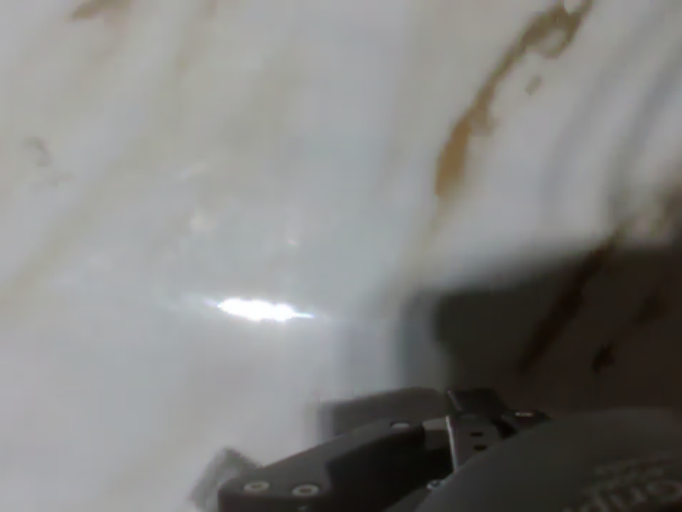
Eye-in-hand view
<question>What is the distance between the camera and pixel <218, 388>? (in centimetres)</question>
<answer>Maybe 26.8 centimetres.</answer>
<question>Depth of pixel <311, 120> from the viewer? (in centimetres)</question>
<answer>The depth is 27.8 centimetres.</answer>
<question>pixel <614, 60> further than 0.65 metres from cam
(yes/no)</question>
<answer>no</answer>
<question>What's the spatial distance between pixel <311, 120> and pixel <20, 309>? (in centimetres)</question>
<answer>approx 14.4 centimetres</answer>
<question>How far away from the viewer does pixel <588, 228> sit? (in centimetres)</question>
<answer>The camera is 27.4 centimetres from pixel <588, 228>.</answer>
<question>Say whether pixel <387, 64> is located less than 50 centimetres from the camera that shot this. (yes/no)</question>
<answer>yes</answer>
